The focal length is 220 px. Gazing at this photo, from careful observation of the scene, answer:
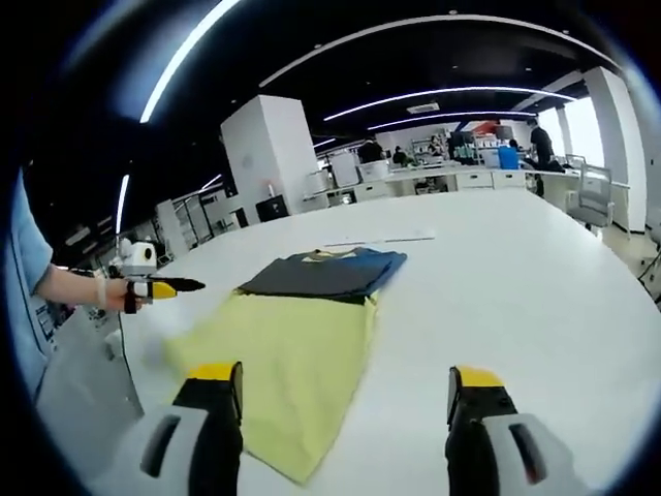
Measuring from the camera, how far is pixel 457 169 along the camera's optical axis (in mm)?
2047

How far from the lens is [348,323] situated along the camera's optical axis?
263 mm

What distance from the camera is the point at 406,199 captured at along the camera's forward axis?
0.934 metres

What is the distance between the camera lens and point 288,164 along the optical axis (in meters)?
2.733

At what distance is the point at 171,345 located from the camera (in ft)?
0.939

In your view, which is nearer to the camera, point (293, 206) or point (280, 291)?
point (280, 291)

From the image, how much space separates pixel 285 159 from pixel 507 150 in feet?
9.041

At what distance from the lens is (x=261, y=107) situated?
224.4cm

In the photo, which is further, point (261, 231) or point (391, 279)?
point (261, 231)

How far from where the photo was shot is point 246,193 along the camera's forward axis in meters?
2.960

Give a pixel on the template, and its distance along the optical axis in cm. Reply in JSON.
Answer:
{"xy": [380, 239], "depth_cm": 52.8}

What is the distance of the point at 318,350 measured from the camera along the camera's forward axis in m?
0.229

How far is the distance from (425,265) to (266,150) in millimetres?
2887

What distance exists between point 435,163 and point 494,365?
5.405 metres

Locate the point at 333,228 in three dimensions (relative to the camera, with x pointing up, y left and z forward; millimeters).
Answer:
(119, 32, 745)

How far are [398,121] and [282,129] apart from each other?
4.297 meters

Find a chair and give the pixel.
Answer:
(595, 191)

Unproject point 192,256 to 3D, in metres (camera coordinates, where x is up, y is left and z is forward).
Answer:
(0.042, 0.920, 1.115)

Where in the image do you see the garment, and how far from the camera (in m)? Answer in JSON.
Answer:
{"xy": [319, 276], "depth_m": 0.396}

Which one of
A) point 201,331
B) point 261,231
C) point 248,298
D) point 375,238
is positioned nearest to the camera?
point 201,331
